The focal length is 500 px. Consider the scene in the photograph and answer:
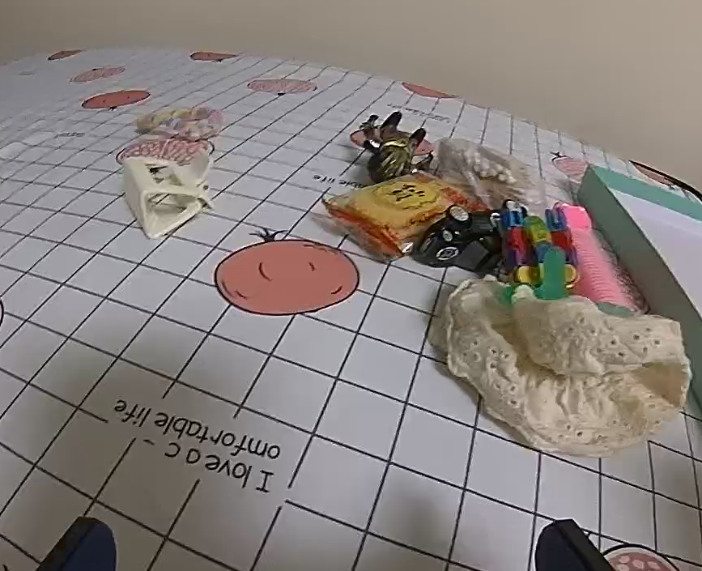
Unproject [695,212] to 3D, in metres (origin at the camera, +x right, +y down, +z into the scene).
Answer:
(0.365, -0.096, 0.437)

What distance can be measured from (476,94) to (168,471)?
620 millimetres

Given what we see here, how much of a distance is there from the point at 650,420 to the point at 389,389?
4.73 inches

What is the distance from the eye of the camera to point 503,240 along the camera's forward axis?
279 millimetres

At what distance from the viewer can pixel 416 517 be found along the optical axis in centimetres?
15.7

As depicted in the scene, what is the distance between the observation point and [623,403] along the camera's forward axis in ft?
0.63

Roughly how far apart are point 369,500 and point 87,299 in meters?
0.17

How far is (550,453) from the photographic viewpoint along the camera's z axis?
189mm

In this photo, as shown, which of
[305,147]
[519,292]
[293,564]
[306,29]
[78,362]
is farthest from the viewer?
[306,29]

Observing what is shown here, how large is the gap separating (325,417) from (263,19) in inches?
24.20

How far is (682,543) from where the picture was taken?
0.522 feet

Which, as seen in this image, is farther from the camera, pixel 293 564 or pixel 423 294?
pixel 423 294

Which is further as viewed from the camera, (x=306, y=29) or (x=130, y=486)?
(x=306, y=29)

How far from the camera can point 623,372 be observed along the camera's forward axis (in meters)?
0.19

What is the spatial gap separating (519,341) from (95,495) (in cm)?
18.1

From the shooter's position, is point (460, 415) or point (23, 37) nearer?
point (460, 415)

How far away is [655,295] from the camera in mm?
289

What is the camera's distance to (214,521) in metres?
0.14

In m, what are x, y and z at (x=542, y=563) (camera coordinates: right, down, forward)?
(0.046, 0.063, 0.097)

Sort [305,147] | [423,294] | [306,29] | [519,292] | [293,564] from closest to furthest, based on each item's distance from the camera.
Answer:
[293,564] < [519,292] < [423,294] < [305,147] < [306,29]

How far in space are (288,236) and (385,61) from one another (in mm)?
448

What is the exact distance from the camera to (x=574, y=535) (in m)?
0.09

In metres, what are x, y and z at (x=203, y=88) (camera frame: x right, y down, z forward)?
(-0.157, -0.225, 0.508)
